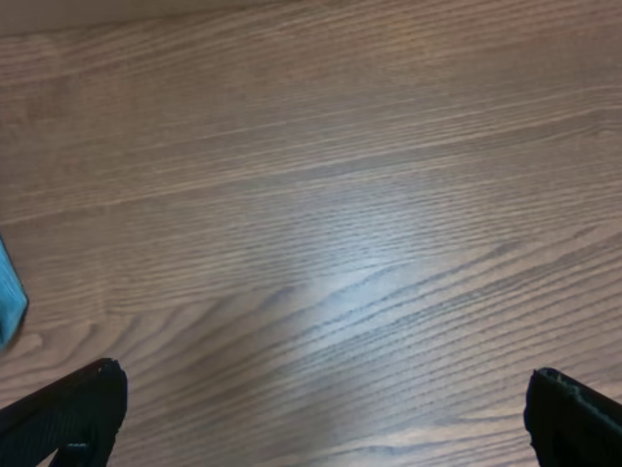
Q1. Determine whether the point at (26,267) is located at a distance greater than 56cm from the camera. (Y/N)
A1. N

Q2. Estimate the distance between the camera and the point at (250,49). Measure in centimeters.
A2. 37.3cm

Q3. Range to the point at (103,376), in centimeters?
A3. 8.9cm

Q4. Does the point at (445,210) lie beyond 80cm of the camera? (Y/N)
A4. N

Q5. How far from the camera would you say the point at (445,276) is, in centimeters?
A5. 33.0cm

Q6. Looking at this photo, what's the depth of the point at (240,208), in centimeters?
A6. 34.0cm

